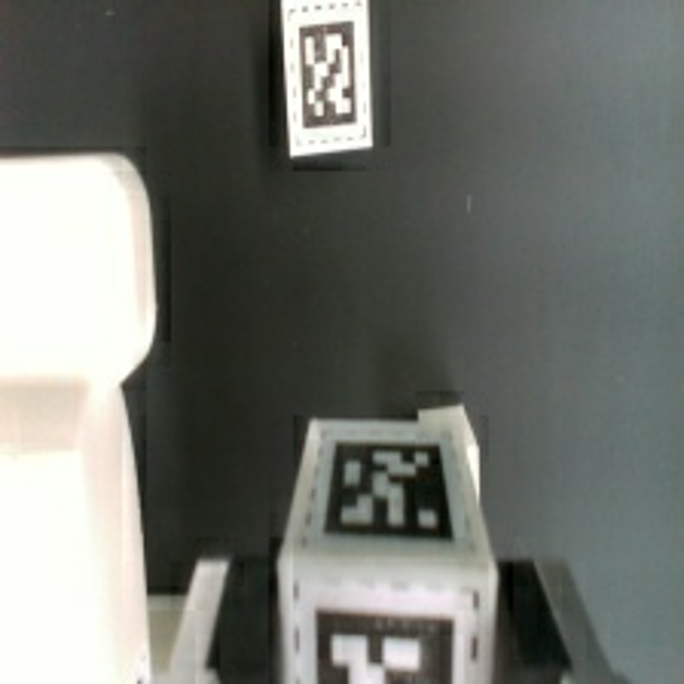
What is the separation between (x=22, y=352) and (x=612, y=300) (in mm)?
222

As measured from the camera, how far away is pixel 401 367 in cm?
22.1

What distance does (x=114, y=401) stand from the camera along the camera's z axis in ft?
0.47

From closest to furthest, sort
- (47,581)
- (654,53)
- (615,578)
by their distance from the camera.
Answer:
(47,581), (654,53), (615,578)

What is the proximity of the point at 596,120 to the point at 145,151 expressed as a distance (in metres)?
0.20

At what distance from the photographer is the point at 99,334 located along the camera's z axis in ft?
0.42

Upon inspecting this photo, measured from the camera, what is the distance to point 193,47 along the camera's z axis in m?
0.21

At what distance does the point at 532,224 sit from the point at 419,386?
0.06 meters

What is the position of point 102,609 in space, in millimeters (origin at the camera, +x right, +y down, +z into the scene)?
(-68, 43, 134)

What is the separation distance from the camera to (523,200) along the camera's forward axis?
210 millimetres

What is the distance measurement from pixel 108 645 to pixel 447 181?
0.16 meters

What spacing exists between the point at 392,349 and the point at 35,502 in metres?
0.14

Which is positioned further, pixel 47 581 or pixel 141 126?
pixel 141 126

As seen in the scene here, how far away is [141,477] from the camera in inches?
9.10

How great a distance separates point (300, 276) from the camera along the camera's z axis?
21.7cm

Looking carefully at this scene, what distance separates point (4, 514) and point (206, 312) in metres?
0.10

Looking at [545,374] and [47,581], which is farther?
[545,374]

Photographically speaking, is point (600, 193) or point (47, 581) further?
point (600, 193)

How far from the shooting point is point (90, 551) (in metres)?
0.13

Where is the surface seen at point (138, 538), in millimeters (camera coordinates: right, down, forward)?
(-67, 37, 157)

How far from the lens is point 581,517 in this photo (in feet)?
0.75

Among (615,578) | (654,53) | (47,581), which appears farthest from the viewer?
(615,578)

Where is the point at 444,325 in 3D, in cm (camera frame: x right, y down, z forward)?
(4.4, -0.3, 21.8)
